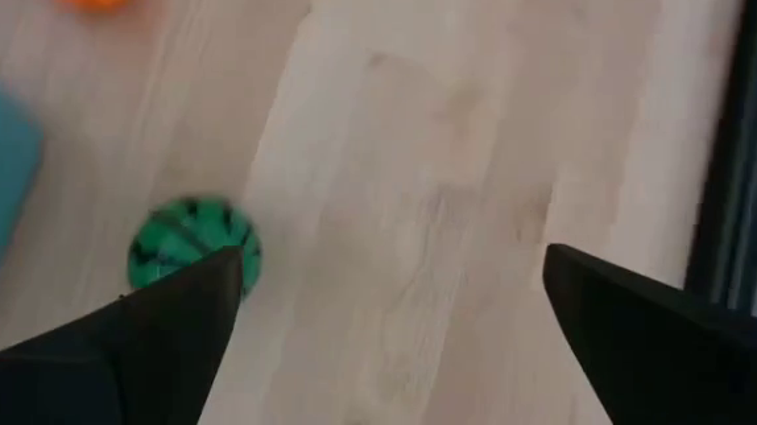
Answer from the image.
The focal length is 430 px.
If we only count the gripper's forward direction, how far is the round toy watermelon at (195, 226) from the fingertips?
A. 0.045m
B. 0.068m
B
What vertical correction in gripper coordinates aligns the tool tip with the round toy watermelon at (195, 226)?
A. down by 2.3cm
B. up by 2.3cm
A
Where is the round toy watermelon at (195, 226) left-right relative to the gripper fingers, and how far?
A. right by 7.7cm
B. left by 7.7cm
B
